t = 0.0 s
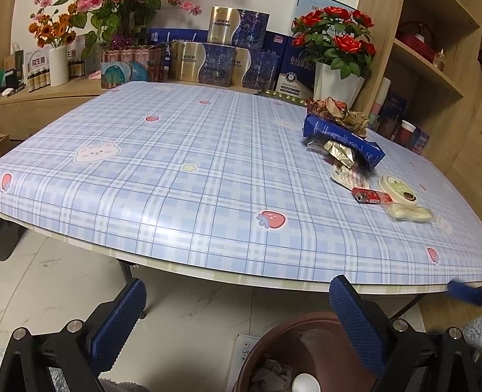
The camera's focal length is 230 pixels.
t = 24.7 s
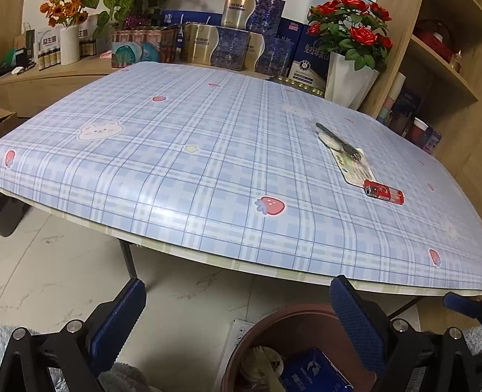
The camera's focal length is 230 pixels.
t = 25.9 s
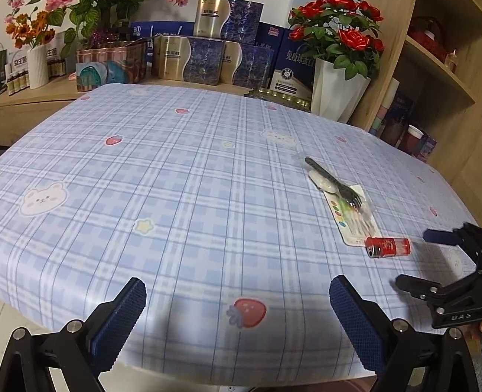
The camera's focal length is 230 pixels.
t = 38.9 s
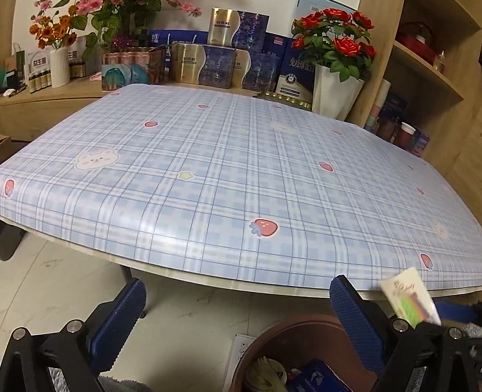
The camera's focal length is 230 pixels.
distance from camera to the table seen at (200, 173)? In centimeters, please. about 28.8 centimetres
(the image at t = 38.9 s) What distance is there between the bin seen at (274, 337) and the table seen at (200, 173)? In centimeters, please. about 26.7 centimetres
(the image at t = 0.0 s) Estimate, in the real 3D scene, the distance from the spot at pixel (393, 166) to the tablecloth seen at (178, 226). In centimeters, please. about 51.0 centimetres
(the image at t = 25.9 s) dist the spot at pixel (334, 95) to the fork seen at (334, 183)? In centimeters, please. about 42.1 centimetres
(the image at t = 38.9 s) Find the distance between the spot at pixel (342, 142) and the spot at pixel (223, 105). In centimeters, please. about 30.5 centimetres
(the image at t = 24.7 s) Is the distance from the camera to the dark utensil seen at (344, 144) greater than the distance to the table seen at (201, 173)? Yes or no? yes
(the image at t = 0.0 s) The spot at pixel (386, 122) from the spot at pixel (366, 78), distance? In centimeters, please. about 20.6 centimetres
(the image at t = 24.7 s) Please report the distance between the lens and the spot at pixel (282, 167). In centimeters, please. about 27.8 centimetres
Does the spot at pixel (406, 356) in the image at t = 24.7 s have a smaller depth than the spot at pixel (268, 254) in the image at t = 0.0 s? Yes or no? yes
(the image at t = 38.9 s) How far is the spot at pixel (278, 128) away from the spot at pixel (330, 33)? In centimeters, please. about 50.3 centimetres
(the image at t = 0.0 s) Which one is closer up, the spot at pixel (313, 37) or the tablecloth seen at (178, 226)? the tablecloth seen at (178, 226)
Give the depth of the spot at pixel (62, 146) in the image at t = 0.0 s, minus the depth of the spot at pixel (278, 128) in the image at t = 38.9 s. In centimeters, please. -21.7 centimetres
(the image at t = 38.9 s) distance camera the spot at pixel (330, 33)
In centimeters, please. about 61.0 centimetres
